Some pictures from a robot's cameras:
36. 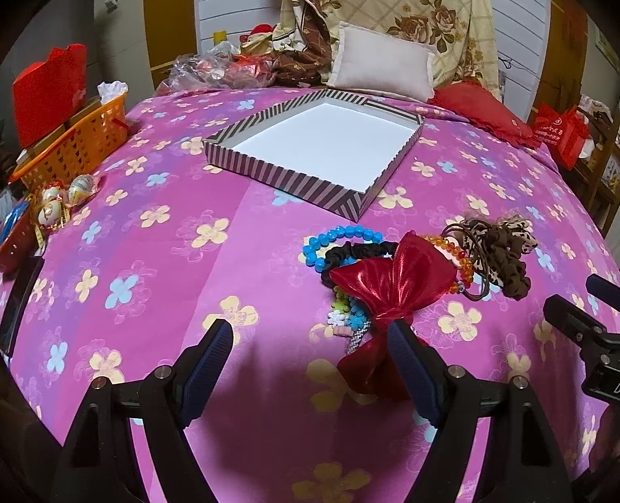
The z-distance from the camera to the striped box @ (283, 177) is 9.5 inches.
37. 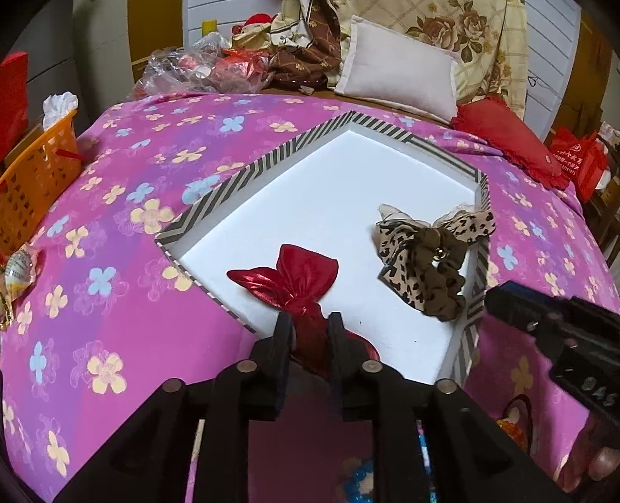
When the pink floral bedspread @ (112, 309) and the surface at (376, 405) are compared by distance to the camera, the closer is the surface at (376, 405).
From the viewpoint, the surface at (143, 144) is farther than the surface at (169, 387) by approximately 10.0 inches.
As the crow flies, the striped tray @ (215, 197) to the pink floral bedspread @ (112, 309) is 5.2 inches.
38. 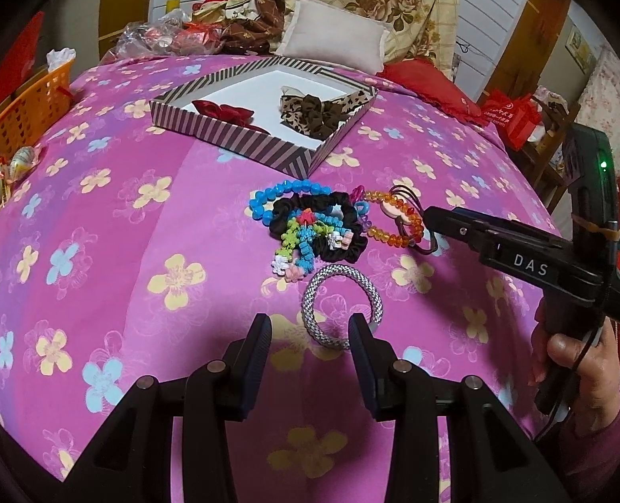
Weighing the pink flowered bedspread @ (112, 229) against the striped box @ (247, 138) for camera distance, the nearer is the pink flowered bedspread.
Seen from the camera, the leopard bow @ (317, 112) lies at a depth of 10.2 inches.
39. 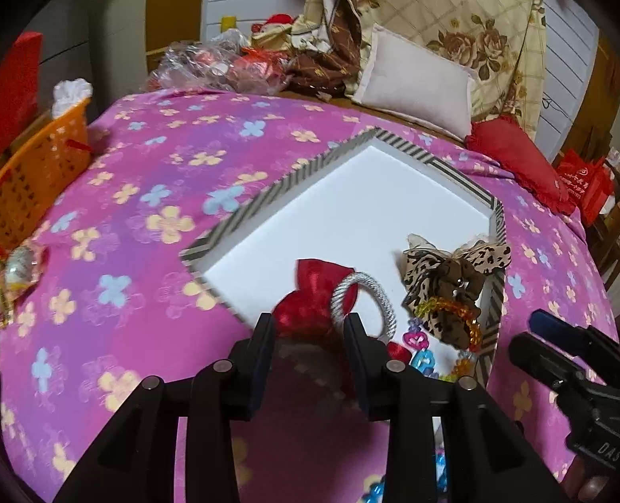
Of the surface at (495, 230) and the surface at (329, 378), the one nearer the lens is the surface at (329, 378).
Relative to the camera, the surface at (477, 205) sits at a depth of 11.7 inches.
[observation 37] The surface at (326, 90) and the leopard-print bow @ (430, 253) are 27.1 inches apart.
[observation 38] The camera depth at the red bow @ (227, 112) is 8.7 inches.
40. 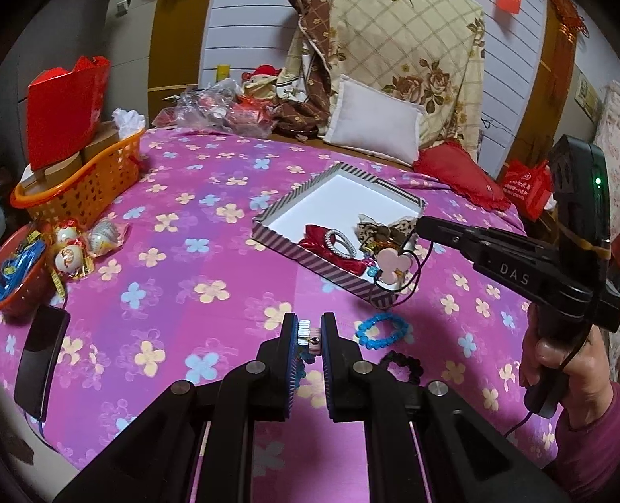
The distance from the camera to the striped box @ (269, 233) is 13.1 inches.
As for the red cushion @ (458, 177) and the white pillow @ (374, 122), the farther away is the white pillow.
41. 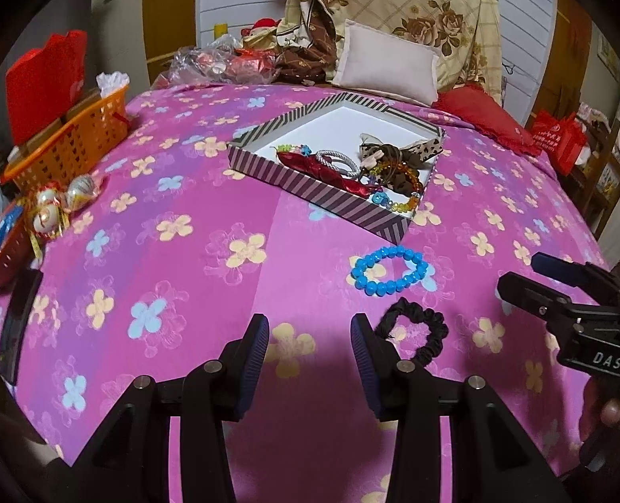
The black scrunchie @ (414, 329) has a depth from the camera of 6.9 inches.
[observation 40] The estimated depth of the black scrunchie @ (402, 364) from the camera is 9.8 inches.
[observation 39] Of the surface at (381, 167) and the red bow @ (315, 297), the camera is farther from the surface at (381, 167).
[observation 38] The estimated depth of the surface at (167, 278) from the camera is 5.7 inches.
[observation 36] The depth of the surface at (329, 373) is 5.8 inches.
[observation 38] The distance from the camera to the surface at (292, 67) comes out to 16.0 inches.
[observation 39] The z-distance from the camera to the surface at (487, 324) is 6.4 inches.
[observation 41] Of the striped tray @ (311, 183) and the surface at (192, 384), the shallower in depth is the surface at (192, 384).
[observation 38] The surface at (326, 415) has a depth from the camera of 4.7 inches.
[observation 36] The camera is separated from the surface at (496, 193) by 11.8 inches.
